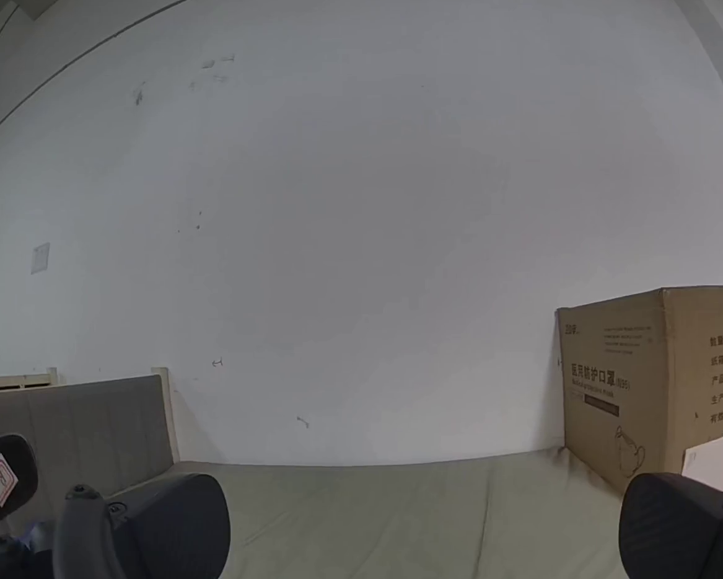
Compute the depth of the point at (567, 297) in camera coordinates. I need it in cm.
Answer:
Relative to the camera, the point at (567, 297) sits at a depth of 109.2 centimetres.
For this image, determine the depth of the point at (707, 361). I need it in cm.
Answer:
Relative to the camera, the point at (707, 361) sits at a depth of 45.6 centimetres.
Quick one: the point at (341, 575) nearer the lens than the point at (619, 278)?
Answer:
Yes.
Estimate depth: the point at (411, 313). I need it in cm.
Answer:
The point at (411, 313) has a depth from the camera of 118.1 centimetres.
